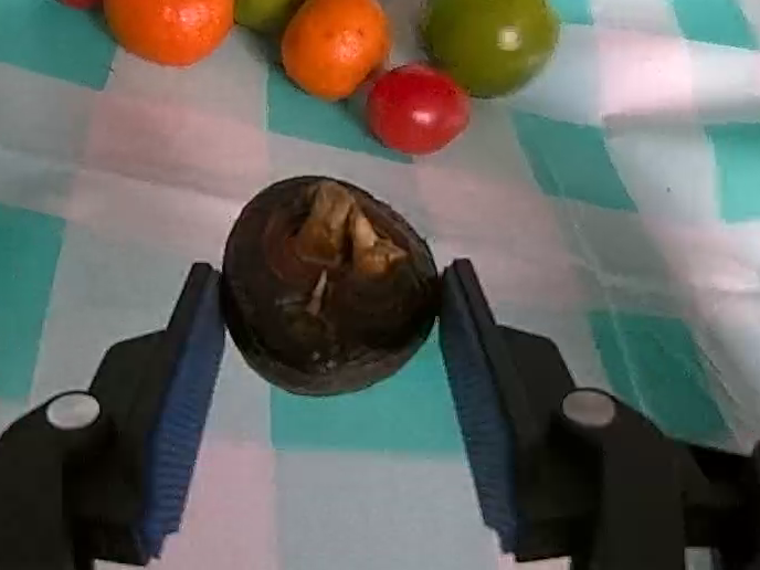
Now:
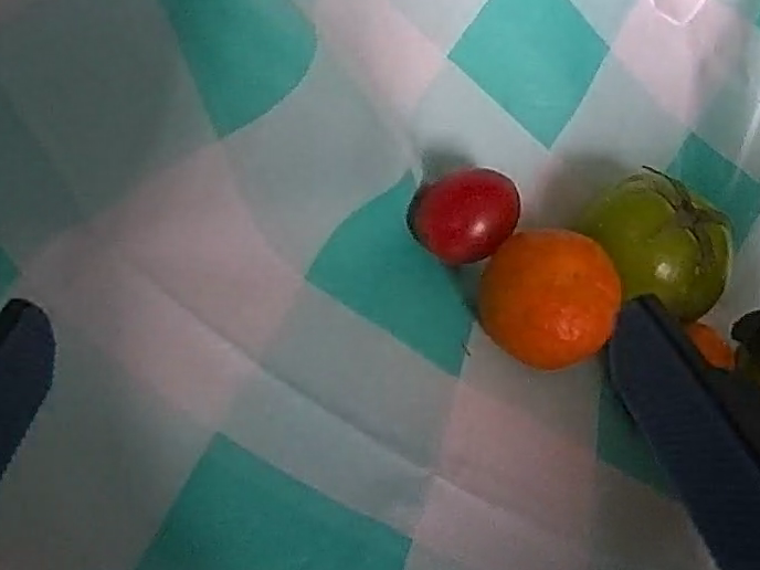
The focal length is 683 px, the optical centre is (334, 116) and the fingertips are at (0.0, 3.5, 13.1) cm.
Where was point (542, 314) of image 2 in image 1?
[149, 9]
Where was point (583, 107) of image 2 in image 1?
out of view
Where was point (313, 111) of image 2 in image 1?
out of view
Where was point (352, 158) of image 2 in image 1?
out of view
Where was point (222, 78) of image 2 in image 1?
out of view
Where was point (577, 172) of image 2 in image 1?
out of view
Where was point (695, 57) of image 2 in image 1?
out of view
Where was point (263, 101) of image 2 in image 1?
out of view
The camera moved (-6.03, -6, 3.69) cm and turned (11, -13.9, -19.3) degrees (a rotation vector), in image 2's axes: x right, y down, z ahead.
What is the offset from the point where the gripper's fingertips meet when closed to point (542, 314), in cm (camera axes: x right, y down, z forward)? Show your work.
Match in image 1: (149, 9)
Lens distortion: too large to triangulate
Depth ≈ 18.8 cm
Right of the camera ≈ 6.1 cm
Down from the camera ≈ 5.8 cm
From the fingertips = (right, down, depth) - fingertips = (6.1, 5.8, 18.8) - (0.0, 3.5, 13.1) = (6.1, 2.3, 5.7) cm
Between the fingers? no
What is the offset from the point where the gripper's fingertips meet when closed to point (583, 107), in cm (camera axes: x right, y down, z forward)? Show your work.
Match in image 1: out of view, so can't triangulate
Depth ≈ 26.7 cm
Right of the camera ≈ 10.2 cm
Down from the camera ≈ -0.4 cm
From the fingertips = (right, down, depth) - fingertips = (10.2, -0.4, 26.7) - (0.0, 3.5, 13.1) = (10.2, -3.9, 13.6) cm
Between the fingers? no
